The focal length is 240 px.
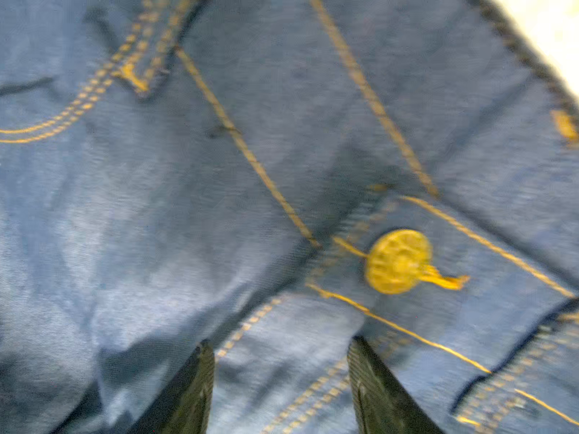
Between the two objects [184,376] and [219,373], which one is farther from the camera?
[219,373]

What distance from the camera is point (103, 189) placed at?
0.101 m

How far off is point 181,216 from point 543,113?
0.124 meters

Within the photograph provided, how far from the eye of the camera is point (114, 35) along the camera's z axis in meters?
0.081

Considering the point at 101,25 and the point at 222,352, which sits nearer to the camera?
the point at 101,25

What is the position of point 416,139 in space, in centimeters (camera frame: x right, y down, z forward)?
(4.0, -2.3, 7.9)

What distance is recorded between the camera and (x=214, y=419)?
11.5 cm

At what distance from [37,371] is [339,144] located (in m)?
0.212

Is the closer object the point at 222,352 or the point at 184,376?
the point at 184,376

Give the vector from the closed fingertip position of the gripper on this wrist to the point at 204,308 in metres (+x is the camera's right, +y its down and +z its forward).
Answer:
(-0.035, -0.010, 0.018)

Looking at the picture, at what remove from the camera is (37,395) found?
0.137 m

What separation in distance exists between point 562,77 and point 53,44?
16.5cm

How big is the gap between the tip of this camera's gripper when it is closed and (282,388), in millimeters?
29

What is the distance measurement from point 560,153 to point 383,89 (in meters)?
0.054

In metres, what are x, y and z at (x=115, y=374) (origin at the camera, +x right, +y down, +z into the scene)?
(-0.105, 0.088, 0.140)

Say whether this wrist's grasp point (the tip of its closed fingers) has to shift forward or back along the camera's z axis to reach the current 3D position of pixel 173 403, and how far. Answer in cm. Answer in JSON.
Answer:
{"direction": "back", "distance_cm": 2.9}

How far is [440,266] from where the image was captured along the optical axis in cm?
9.0

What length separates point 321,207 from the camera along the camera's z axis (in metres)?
0.091

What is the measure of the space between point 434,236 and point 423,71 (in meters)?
0.049

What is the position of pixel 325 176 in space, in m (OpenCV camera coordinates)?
(0.013, -0.013, 0.087)

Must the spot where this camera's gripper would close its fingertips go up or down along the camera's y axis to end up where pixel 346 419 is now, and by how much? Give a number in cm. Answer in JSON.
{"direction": "down", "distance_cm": 3.6}

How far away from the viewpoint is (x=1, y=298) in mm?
130

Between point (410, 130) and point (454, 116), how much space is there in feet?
0.042

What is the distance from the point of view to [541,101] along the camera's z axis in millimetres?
73

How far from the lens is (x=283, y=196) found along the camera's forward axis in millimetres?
92
